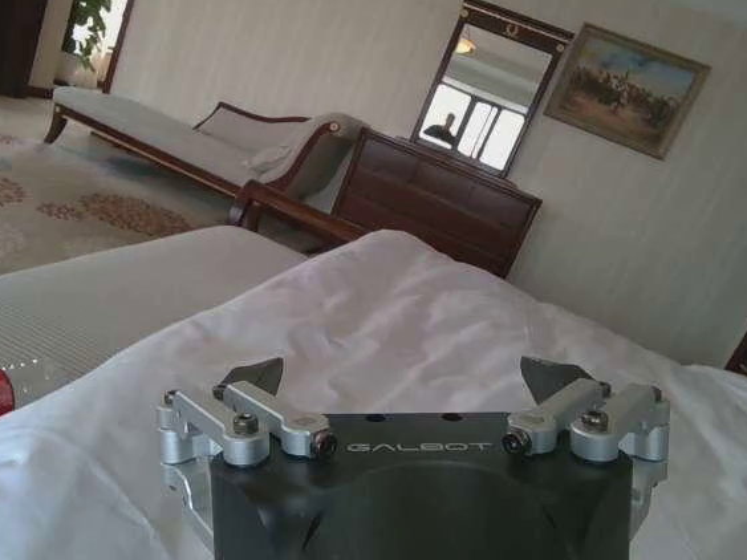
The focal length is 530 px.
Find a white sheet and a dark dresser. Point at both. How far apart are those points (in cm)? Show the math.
White sheet: at (404, 328), depth ≈ 89.6 cm
Dark dresser: at (406, 187), depth ≈ 309.9 cm
Gap in the image plane ≈ 51.4 cm
Depth gap = 309.9 − 89.6 = 220.3 cm
Distance = √(gap in the image plane² + depth gap²) = √(51.4² + 220.3²) = 226.2 cm
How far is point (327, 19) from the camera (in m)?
3.505
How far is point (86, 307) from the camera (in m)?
0.917
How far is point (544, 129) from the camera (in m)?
3.329
